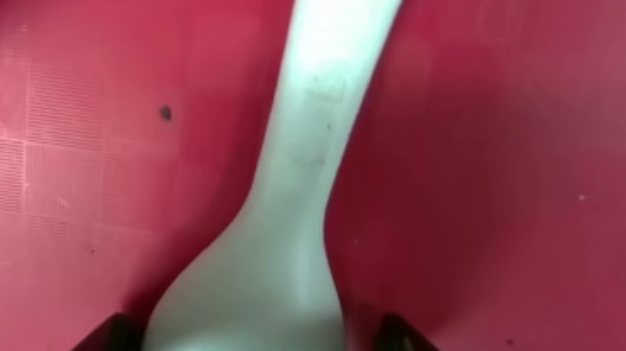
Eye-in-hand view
- Estimate the distance from the camera to the spot at pixel (571,39). In mm, please.
- 87 millimeters
- Estimate the distance from the camera to the spot at pixel (86,151). In mm, please.
- 86 millimeters
- Estimate the distance from the camera to the spot at pixel (520,255). In mm, please.
- 98 millimeters
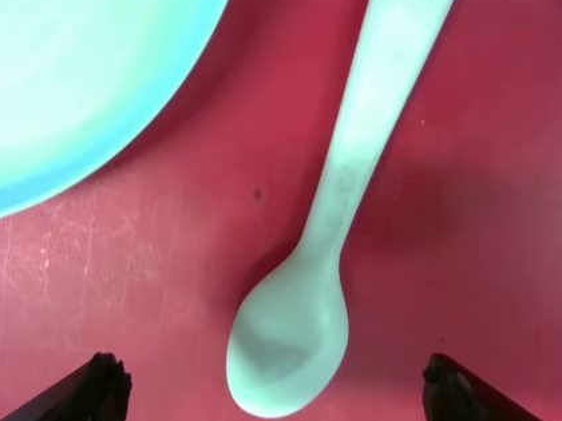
- Estimate the distance from the camera to the spot at pixel (515,250). In mm, please.
- 130 millimeters
- Estimate the distance from the camera to the spot at pixel (295,390). In mm, please.
- 127 millimeters
- Estimate the distance from the camera to the spot at pixel (514,108). In mm, please.
- 124 millimeters
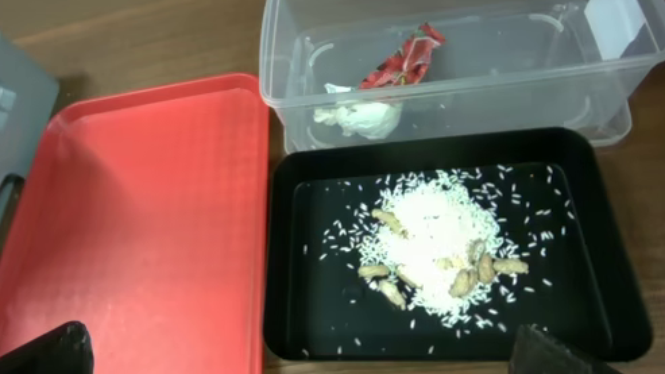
- Estimate the distance from the camera to the spot at pixel (559,56). In mm, please.
- 459 millimeters
- Estimate the distance from the camera to the spot at pixel (372,230). In mm, please.
- 403 millimeters
- Estimate the distance from the camera to the spot at pixel (348,110). In mm, please.
- 418 millimeters
